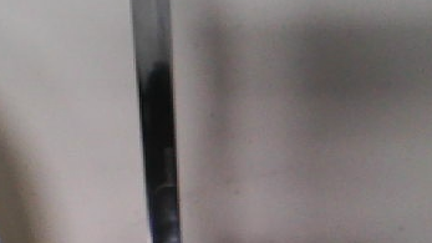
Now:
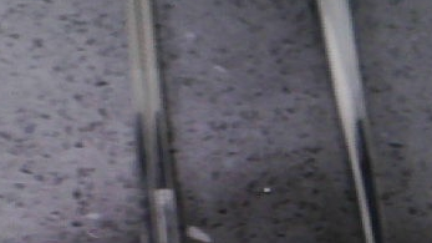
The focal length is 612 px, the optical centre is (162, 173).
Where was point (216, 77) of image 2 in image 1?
out of view
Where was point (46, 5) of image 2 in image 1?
out of view
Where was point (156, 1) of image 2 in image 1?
out of view
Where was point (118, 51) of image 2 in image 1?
out of view
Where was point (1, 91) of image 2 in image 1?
out of view
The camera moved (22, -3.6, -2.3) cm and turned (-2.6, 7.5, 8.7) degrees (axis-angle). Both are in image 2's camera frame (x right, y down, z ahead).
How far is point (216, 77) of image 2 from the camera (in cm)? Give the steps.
In image 1: out of view, so can't triangulate
Estimated depth ≈ 18.0 cm
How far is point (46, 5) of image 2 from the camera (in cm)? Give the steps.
In image 1: out of view, so can't triangulate
Estimated depth ≈ 18.1 cm
